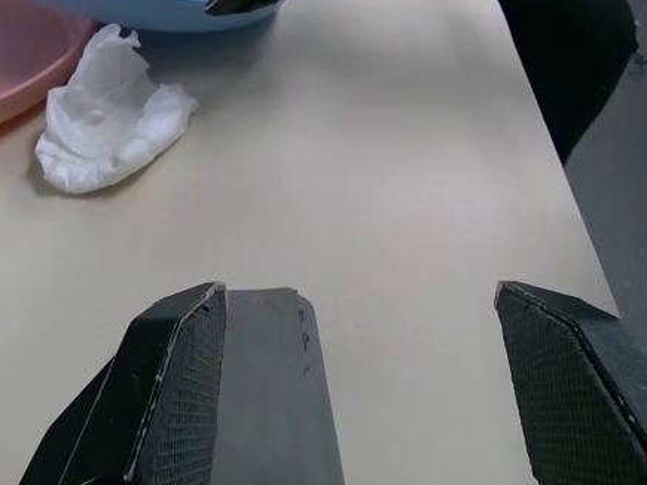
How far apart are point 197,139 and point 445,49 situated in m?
0.160

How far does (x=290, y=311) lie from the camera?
18.7 cm

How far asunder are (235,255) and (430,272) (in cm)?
7.8

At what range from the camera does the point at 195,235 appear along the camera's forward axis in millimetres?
243

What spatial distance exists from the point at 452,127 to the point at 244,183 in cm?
11.1

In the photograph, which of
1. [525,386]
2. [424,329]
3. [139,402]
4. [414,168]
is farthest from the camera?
[414,168]

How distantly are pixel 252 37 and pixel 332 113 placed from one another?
0.274ft

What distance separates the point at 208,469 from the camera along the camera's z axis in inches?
3.32

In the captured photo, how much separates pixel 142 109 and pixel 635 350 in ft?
0.817

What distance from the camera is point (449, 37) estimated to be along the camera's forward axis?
35.8cm

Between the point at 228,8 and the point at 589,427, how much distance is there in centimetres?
25.4

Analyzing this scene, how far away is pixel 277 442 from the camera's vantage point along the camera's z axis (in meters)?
0.159

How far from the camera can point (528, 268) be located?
241 mm

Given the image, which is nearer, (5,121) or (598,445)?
(598,445)

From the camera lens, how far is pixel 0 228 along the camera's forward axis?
0.794 ft

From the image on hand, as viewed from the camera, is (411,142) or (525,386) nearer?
(525,386)

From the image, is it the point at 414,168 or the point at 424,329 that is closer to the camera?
the point at 424,329

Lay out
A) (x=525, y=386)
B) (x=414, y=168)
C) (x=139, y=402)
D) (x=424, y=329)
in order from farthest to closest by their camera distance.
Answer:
(x=414, y=168), (x=424, y=329), (x=525, y=386), (x=139, y=402)

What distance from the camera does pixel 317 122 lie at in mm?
295

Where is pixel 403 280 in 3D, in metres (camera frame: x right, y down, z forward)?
(0.031, 0.015, 0.231)

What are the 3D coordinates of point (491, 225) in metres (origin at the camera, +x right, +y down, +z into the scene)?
(0.073, -0.007, 0.256)

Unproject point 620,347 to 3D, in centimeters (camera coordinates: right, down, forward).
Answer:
(3.7, 1.3, 7.3)

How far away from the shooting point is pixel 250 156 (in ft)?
0.906
